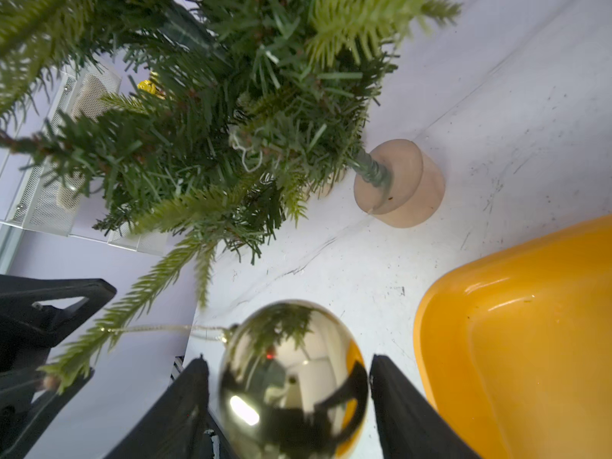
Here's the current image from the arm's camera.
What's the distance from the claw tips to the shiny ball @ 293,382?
roughly 22 mm
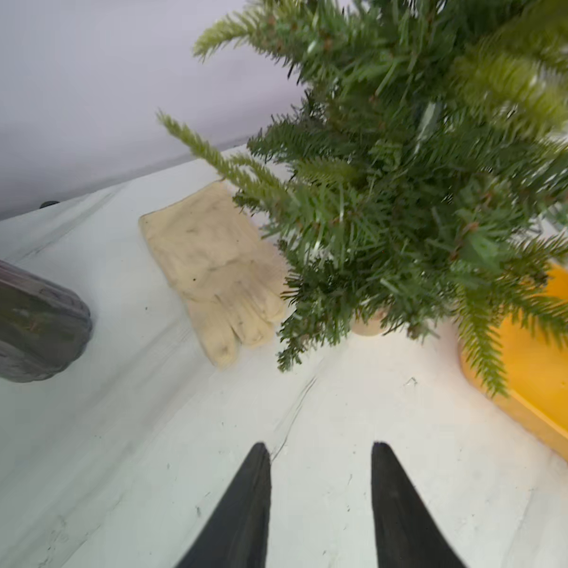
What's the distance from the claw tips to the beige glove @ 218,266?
roughly 366 mm
